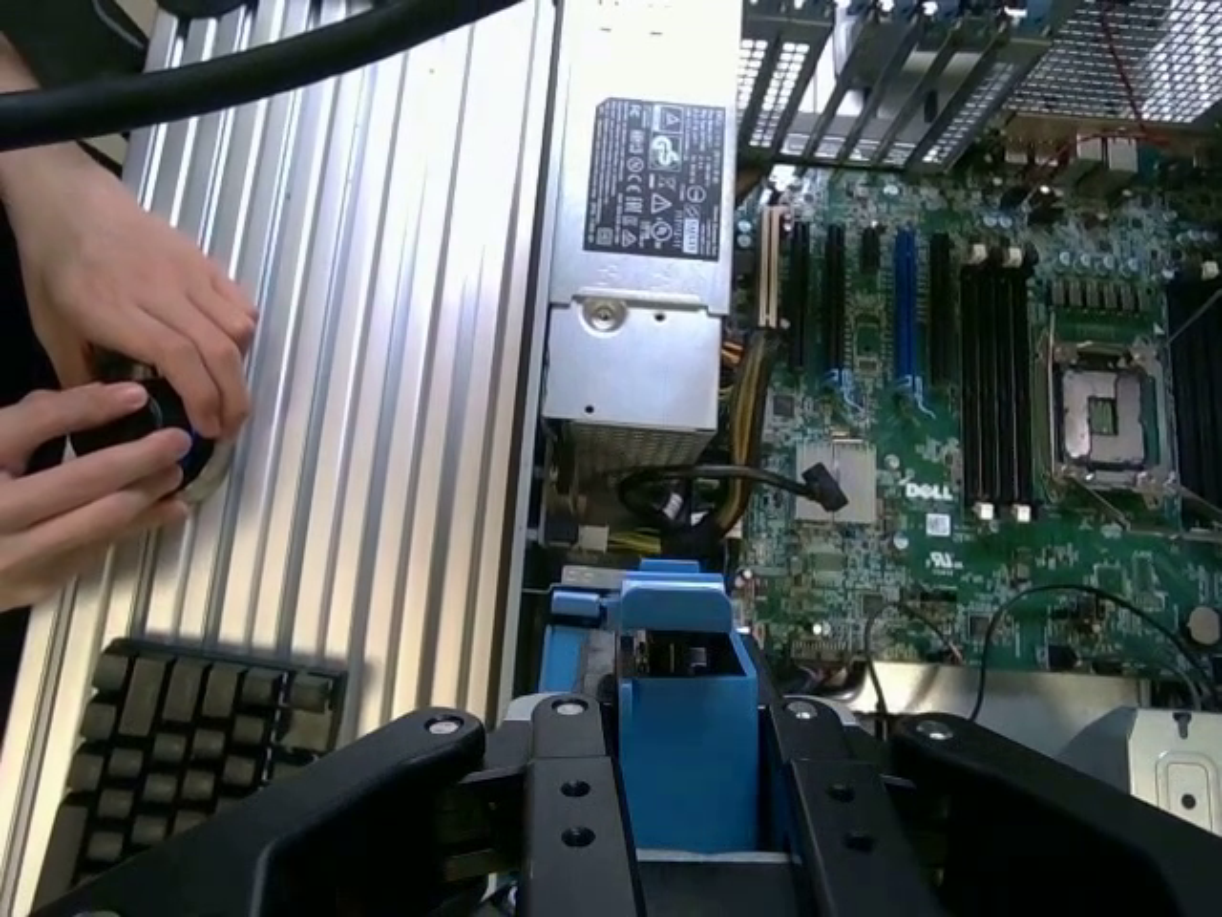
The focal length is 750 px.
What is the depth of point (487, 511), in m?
0.431
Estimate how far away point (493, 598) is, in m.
0.417
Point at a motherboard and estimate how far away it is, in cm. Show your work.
Pixel: (995, 373)
Opposite edges: (979, 174), (979, 660)
Size in pixels = 660 - 174 = 486 px
True size ≈ 28.7 cm
Distance from the camera = focal length * true size / size in pixels = 750 * 28.7 / 486 = 44.3 cm
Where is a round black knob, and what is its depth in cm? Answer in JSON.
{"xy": [163, 411], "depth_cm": 38.2}
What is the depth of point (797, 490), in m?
0.339
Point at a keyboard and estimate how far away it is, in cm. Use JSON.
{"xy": [188, 730], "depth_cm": 37.7}
